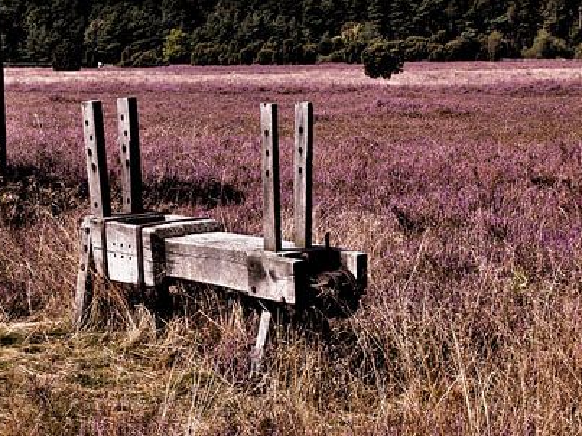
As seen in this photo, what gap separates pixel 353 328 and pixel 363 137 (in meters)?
13.2

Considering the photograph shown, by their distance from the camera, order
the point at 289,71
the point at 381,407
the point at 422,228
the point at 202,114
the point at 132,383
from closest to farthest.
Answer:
1. the point at 381,407
2. the point at 132,383
3. the point at 422,228
4. the point at 202,114
5. the point at 289,71

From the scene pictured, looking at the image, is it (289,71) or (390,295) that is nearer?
(390,295)

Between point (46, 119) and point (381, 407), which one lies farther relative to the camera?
point (46, 119)

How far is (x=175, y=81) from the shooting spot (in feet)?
169

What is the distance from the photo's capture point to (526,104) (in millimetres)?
29143

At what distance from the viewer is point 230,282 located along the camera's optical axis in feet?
19.3

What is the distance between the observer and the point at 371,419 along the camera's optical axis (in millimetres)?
4692

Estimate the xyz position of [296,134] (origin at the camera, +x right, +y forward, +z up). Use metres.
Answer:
(0.03, 5.57, 0.44)

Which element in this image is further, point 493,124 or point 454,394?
point 493,124

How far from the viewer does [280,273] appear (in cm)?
548

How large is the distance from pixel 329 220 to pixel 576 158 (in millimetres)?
7351

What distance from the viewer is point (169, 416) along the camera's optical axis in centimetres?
488

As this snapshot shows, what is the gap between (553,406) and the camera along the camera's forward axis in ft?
14.7

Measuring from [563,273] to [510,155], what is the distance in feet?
27.4

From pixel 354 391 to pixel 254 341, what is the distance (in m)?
0.97

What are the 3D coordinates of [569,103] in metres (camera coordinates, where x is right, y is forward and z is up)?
(7.73, 29.65, 3.19)

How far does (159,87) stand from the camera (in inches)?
1823

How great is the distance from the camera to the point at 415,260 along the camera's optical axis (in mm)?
7784

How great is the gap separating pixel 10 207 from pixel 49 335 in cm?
330

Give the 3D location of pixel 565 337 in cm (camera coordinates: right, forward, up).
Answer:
(138, 535, -60)

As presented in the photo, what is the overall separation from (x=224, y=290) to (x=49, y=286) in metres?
1.76

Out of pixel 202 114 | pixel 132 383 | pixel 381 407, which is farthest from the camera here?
pixel 202 114
